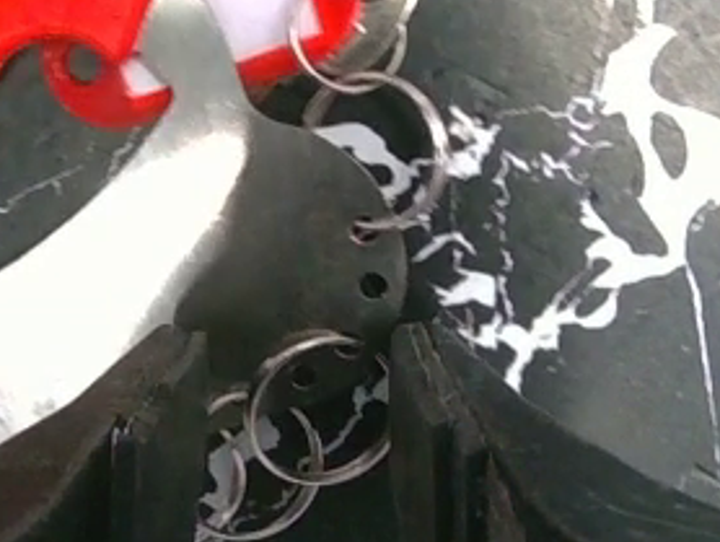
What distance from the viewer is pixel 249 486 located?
0.164 metres

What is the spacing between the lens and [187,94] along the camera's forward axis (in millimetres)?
147

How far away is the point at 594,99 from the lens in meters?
0.146

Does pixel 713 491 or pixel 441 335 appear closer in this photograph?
pixel 441 335

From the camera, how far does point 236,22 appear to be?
14.4 centimetres

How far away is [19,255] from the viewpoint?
15.7 cm

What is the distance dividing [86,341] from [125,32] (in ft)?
0.158

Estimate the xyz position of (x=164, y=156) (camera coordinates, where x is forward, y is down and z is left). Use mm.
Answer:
(150, -17, 29)

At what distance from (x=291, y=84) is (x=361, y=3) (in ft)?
0.050

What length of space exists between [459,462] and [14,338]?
3.36 inches

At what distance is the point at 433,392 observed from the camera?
0.121 m

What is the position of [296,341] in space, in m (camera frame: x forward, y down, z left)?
(0.155, 0.010, 0.010)

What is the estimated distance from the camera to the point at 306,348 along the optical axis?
0.508 feet

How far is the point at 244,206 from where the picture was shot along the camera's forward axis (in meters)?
0.151

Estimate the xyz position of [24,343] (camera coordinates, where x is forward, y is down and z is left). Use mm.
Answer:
(158, 11, 53)

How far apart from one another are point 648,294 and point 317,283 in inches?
1.92

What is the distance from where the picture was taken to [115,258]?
0.507 feet

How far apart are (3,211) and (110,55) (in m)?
0.032

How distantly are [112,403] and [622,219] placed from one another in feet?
0.260
